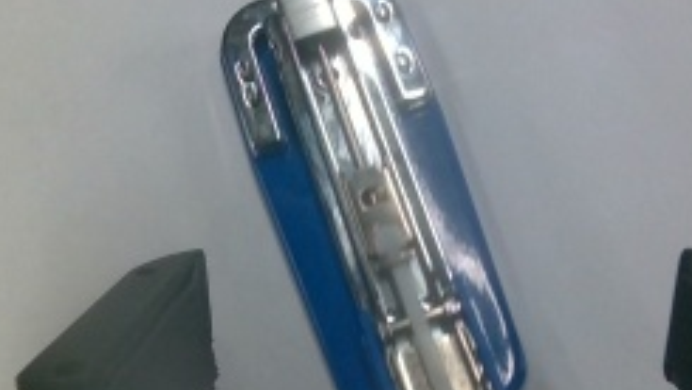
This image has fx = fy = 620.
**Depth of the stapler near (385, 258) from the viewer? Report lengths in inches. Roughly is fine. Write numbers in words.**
Six inches

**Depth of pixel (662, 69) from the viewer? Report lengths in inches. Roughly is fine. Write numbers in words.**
Seven inches

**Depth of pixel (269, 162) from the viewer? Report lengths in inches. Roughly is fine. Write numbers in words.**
Seven inches

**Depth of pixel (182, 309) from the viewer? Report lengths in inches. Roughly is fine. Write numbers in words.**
Three inches

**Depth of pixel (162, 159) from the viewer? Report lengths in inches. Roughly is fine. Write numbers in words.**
Eight inches

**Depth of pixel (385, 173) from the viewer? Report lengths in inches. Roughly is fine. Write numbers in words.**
Six inches

